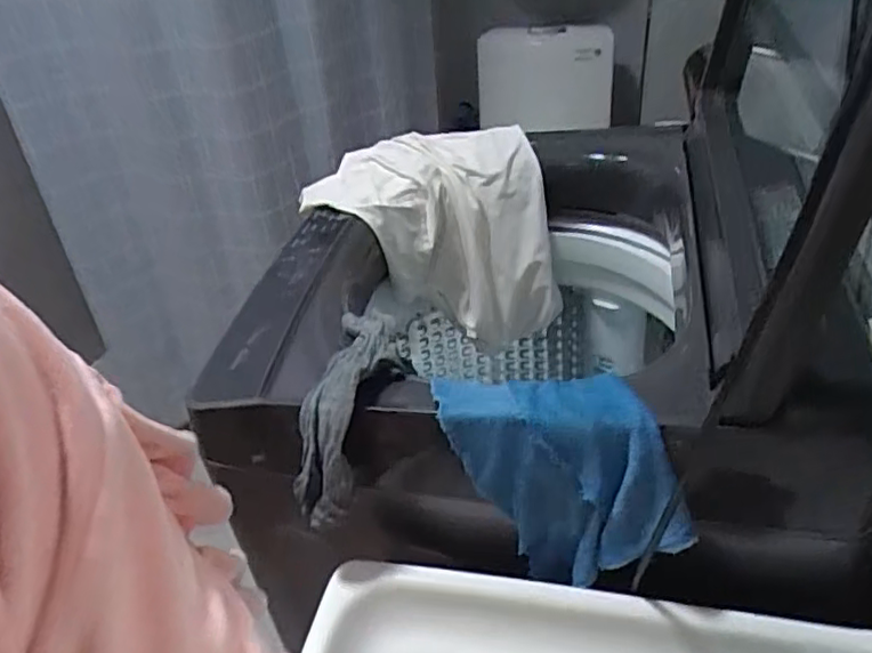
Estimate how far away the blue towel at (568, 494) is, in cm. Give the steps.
Edges: (463, 468), (673, 468)
True span ~ 16.7 cm
Apparent span = 673 - 463 = 210 px
Focal length ~ 710 px
Distance from the camera = focal length * true span / apparent span = 710 * 16.7 / 210 = 56.5 cm
